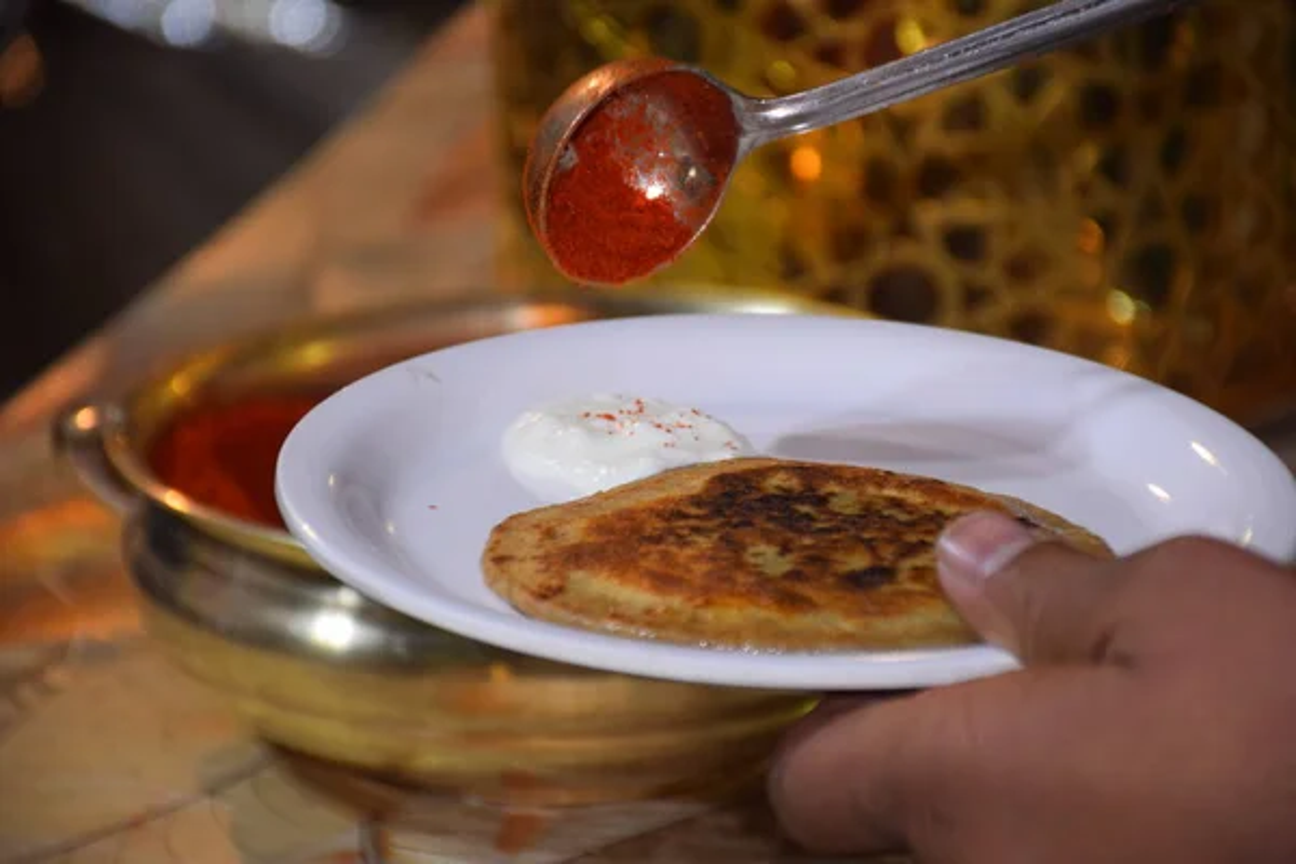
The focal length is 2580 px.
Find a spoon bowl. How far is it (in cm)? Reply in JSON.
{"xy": [629, 167], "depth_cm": 46.1}
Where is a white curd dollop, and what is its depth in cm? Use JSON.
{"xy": [610, 443], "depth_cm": 45.8}
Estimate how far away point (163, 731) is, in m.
0.51
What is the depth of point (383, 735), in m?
0.44
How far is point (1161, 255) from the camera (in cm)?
60.1
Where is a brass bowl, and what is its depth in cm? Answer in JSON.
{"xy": [374, 649], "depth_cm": 43.2}
